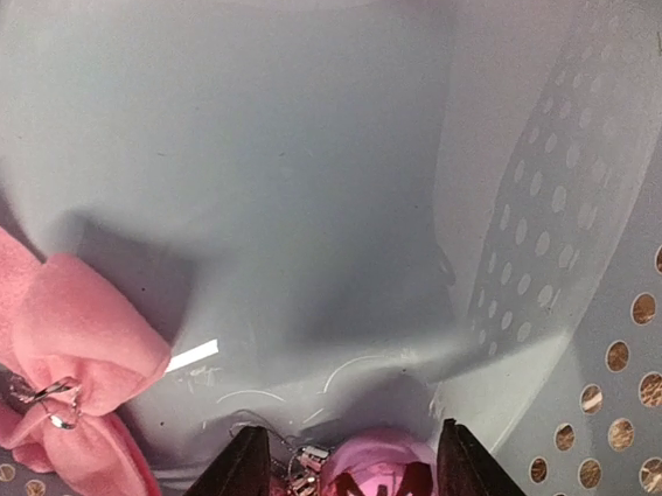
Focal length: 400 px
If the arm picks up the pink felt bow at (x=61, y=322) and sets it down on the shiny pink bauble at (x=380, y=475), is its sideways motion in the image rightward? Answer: yes
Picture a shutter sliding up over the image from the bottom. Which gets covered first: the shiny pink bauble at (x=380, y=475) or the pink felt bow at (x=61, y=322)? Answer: the shiny pink bauble
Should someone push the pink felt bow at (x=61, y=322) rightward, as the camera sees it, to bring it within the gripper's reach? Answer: yes
